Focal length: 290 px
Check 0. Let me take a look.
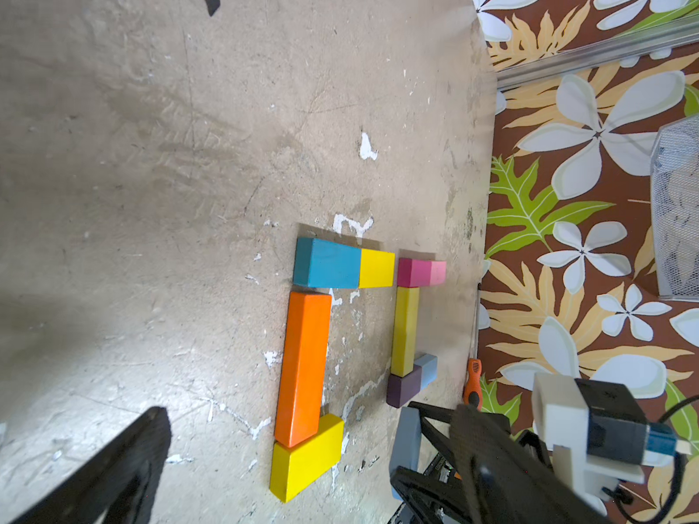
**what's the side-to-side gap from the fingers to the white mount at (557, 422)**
5 inches to the right

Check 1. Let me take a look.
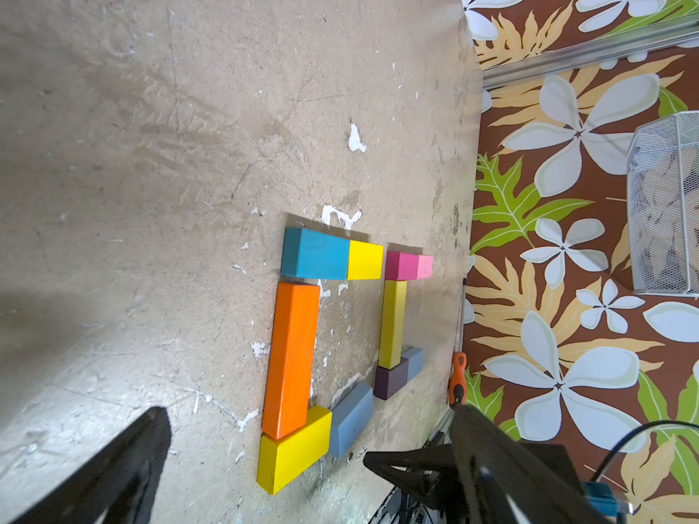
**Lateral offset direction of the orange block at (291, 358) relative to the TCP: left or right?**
left

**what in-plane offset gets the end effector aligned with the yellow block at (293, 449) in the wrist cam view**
1 inch to the left and 4 inches down

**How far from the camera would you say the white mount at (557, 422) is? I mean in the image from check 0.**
7 inches

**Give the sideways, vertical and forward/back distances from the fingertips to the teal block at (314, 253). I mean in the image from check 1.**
0 inches to the left, 0 inches up and 4 inches forward

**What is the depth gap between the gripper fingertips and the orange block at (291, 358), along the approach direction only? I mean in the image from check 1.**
3 inches

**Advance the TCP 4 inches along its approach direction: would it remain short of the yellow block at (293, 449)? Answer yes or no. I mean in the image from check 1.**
no

